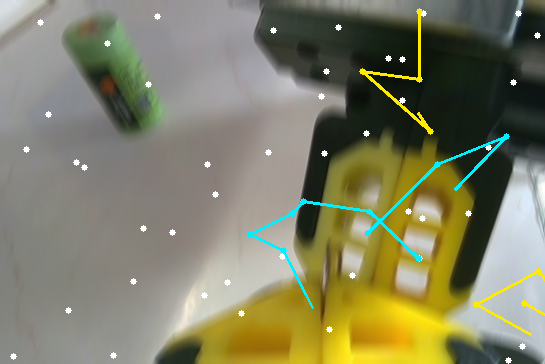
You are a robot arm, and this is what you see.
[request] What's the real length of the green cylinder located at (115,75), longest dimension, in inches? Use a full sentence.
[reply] Lengthwise, the green cylinder located at (115,75) comes in at around 4.5 in.
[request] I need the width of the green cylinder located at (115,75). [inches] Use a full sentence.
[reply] The true width of the green cylinder located at (115,75) is 2.0 in.
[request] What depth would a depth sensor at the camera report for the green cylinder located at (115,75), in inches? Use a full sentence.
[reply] The distance from the camera to the green cylinder located at (115,75) comes out to 14.0 in.
